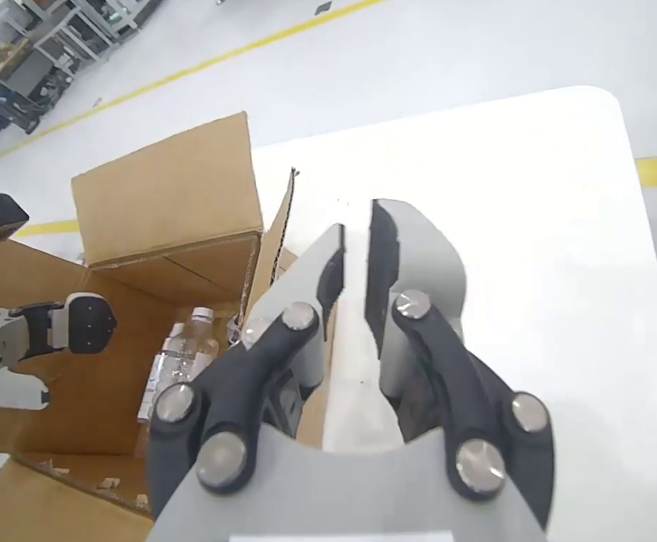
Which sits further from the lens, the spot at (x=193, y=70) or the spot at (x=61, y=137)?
the spot at (x=61, y=137)
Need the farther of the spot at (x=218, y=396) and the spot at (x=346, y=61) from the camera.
the spot at (x=346, y=61)
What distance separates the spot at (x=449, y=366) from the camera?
7 cm
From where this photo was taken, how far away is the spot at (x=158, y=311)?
53 cm
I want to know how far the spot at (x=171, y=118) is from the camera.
247 cm
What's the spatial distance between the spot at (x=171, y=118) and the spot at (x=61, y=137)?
190 cm
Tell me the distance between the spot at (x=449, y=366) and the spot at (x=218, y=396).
5 cm
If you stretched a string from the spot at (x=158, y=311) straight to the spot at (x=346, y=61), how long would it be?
175 cm
